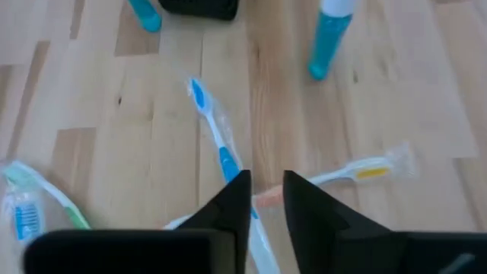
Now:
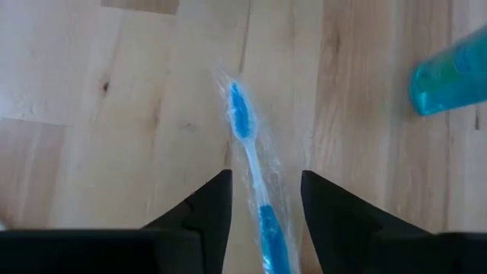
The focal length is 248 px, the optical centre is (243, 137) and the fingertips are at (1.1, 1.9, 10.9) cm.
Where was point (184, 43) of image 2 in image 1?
[165, 68]
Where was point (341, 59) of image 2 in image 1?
[261, 59]
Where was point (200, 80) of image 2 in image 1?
[176, 86]
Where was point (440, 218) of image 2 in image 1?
[343, 141]
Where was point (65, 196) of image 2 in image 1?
[97, 171]
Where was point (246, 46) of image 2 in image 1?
[202, 62]
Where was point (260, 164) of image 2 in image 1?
[217, 126]
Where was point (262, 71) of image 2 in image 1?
[213, 74]
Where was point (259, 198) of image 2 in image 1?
[218, 145]
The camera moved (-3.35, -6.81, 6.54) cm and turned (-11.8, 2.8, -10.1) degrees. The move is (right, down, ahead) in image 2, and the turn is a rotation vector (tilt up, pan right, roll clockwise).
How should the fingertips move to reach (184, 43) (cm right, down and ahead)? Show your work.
Match in image 1: (165, 68)
Lens distortion: small
With the camera's turn undone = (165, 68) rotated by (11.8, -2.8, 10.1) degrees = (163, -8)
Shift in y = -8 - 43 = -51 px
Pixels from centre = -8 - 137 = -145 px
Depth = (focal length * move down - pixels from centre * move ahead) / shift = (248 * (-6.81) - (-145) * 6.54) / (-51) = (-1688.88 - (-948.3)) / (-51) = -740.58 / (-51) = 14.5 cm
Right of the camera = (x - centre x) * depth / focal length = (184 - 243) * 14.5 / 248 = -3.4 cm
Down from the camera = (y - centre y) * depth / focal length = (43 - 137) * 14.5 / 248 = -5.5 cm
Offset = (right, down, depth) - fingertips = (-3.4, -5.5, 14.5) - (1.1, 1.9, 10.9) = (-4.5, -7.4, 3.6) cm
Between the fingers? no
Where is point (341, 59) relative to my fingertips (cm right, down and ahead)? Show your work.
Match in image 1: (261, 59)
Lens distortion: small
With the camera's turn undone = (261, 59) rotated by (11.8, -2.8, 10.1) degrees = (269, 3)
Shift in x = 269 - 341 = -72 px
Pixels from centre = 269 - 243 = 26 px
Depth = (focal length * move right - pixels from centre * move ahead) / shift = (248 * (-3.35) - 26 * 6.54) / (-72) = (-830.8 - 170.04) / (-72) = -1000.84 / (-72) = 13.9 cm
Right of the camera = (x - centre x) * depth / focal length = (341 - 243) * 13.9 / 248 = 5.5 cm
Down from the camera = (y - centre y) * depth / focal length = (59 - 137) * 13.9 / 248 = -4.4 cm
Offset = (right, down, depth) - fingertips = (5.5, -4.4, 13.9) - (1.1, 1.9, 10.9) = (4.4, -6.3, 3.0) cm
Between the fingers? no
